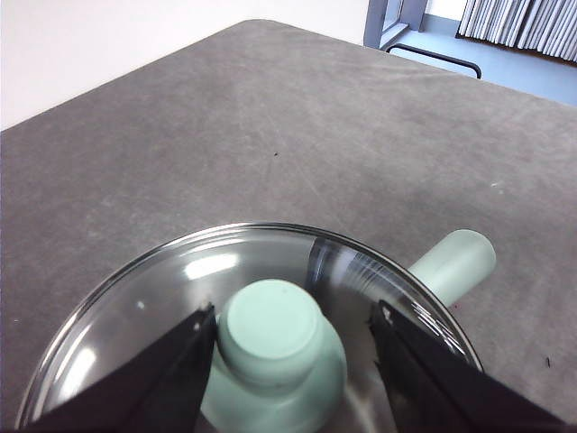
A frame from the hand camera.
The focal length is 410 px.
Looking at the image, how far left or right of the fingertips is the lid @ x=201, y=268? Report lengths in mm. Looks like 44 millimeters left.
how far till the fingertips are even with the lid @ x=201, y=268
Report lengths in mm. Around 62 millimeters to go.
